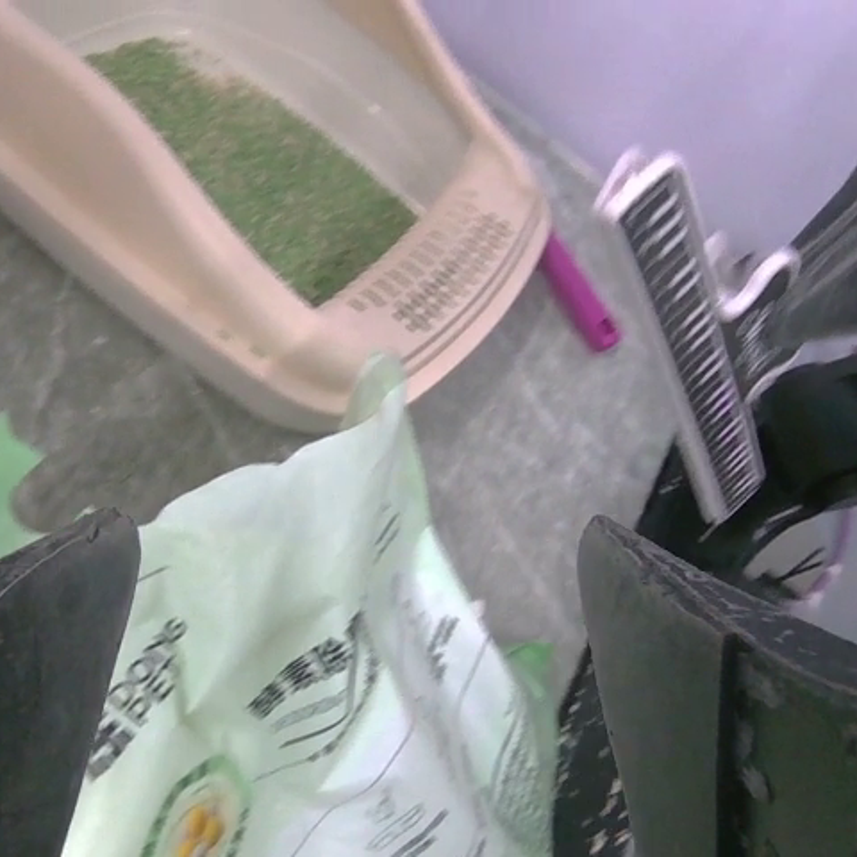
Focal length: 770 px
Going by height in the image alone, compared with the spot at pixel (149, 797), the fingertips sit higher.
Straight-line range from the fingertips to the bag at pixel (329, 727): 12.9 centimetres.
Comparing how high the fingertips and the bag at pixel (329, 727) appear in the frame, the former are higher.
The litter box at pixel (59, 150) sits 30.9 centimetres from the gripper's fingertips.
